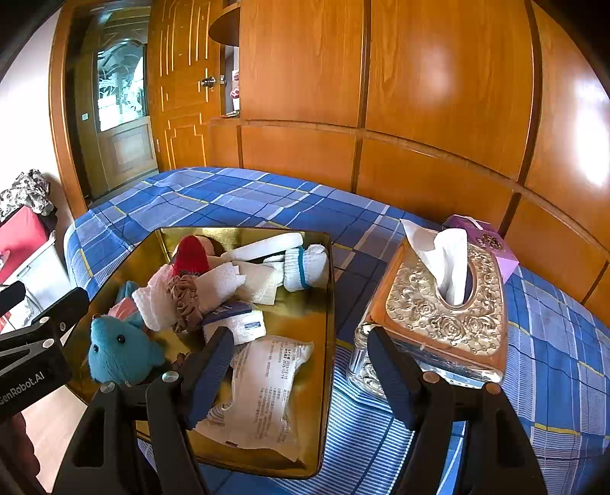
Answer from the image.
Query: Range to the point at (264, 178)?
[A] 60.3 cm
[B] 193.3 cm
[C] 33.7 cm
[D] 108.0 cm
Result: [A]
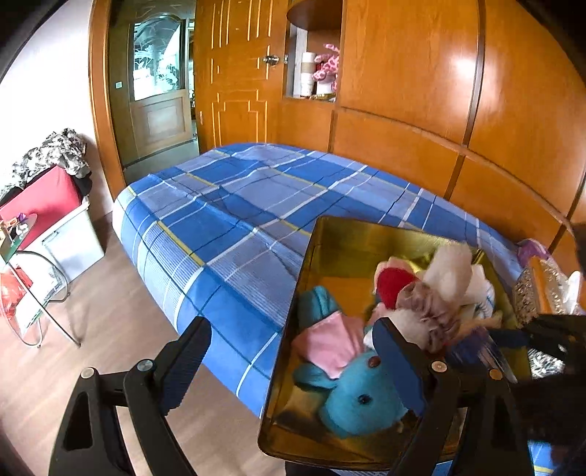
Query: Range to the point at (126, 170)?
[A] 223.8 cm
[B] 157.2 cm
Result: [A]
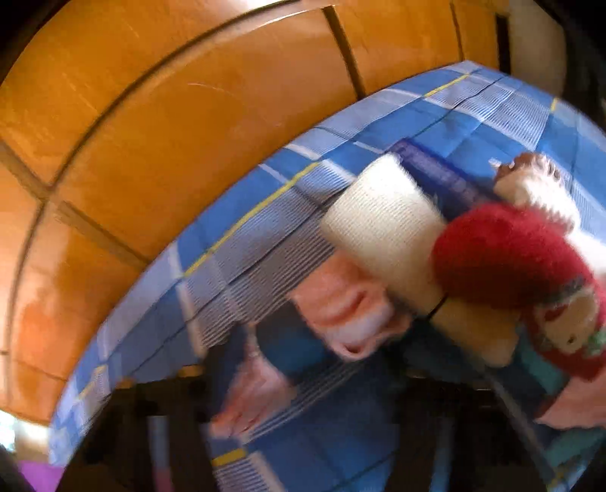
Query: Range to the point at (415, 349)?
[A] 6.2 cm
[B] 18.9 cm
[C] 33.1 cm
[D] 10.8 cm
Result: [D]
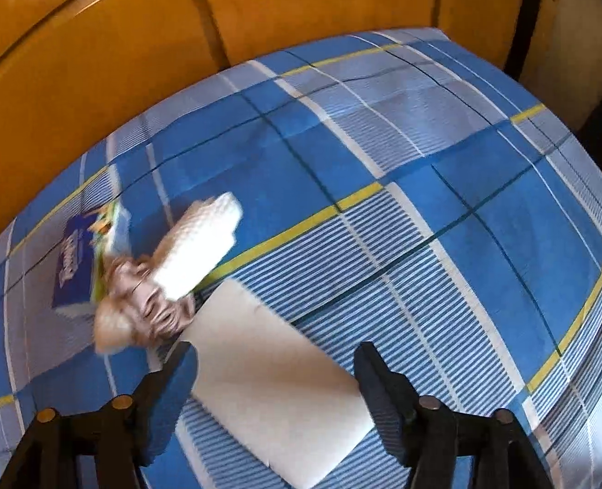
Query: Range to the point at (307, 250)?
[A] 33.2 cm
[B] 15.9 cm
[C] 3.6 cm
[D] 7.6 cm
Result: [B]
